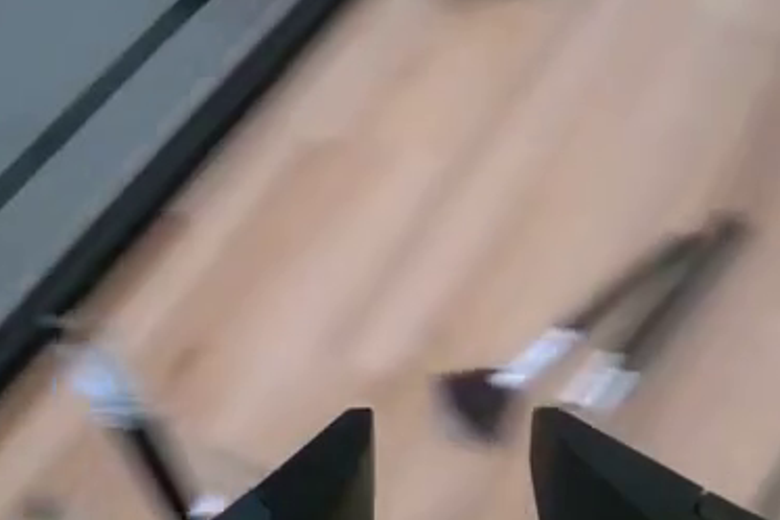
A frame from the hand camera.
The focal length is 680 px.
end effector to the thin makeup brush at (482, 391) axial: 18.2 cm
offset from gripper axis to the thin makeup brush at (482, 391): right: 2.8 cm and down: 7.7 cm
